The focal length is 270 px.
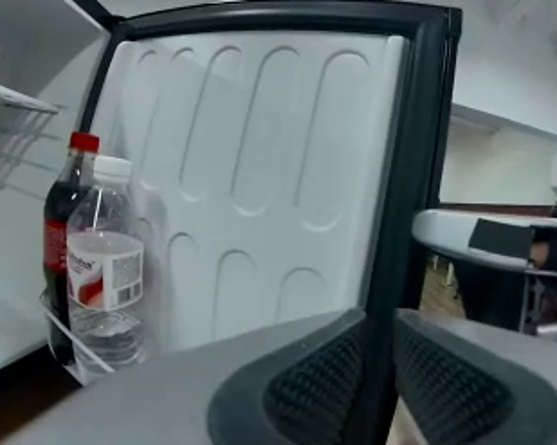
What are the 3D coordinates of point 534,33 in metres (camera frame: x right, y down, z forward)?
(2.740, -2.147, 1.672)

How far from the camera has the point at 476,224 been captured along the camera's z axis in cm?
12.4

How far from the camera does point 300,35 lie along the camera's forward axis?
0.200 m

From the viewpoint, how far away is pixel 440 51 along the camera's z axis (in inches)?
5.82

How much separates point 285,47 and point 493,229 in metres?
0.212

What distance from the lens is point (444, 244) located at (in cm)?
14.1

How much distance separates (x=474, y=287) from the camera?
175 millimetres

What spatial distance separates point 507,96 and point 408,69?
3.089 metres

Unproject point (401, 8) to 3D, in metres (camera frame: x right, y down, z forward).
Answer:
(0.081, -0.163, 0.152)

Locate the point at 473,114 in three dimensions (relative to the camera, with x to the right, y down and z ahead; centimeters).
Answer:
(197.9, -112.1, 218.7)

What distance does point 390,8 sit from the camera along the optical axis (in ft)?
0.510

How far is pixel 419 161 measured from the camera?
0.161m

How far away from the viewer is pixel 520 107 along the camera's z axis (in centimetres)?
193.2

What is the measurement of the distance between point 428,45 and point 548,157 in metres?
3.876

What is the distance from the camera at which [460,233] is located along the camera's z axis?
0.433 ft

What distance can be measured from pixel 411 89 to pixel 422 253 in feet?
0.385

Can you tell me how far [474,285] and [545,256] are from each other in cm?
7.6
